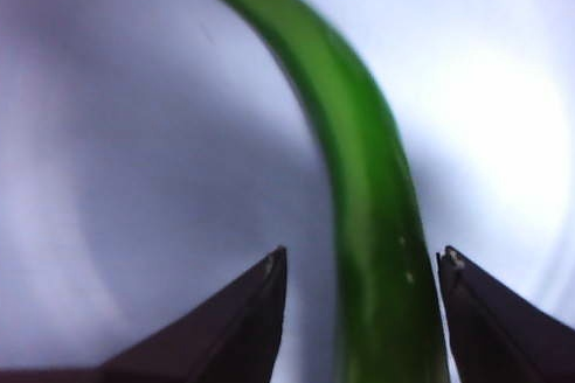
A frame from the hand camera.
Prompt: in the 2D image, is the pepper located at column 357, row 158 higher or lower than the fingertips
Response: The pepper located at column 357, row 158 is higher in the 2D image.

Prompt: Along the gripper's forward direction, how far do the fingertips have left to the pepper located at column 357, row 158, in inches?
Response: Estimated 1.5 inches.

